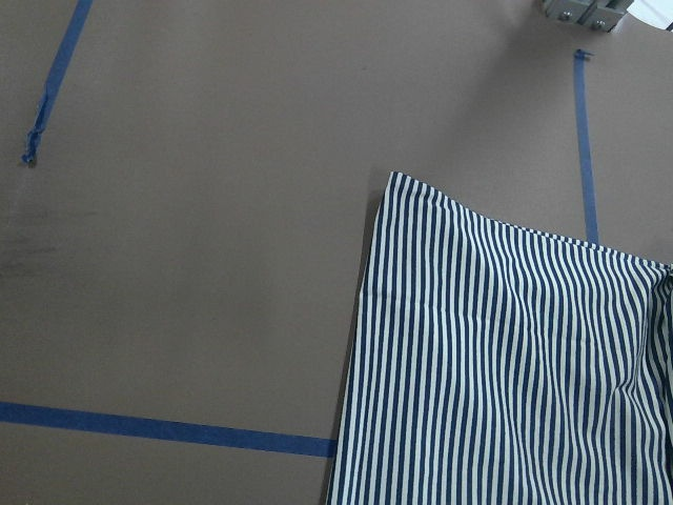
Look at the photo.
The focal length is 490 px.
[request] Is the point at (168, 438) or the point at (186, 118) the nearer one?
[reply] the point at (168, 438)
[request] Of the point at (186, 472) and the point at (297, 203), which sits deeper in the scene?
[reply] the point at (297, 203)
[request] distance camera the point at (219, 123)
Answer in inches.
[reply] 13.5 in
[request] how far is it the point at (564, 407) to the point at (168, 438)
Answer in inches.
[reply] 9.6 in
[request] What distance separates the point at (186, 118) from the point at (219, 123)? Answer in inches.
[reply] 0.9 in
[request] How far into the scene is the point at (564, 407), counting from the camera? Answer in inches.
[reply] 12.4 in
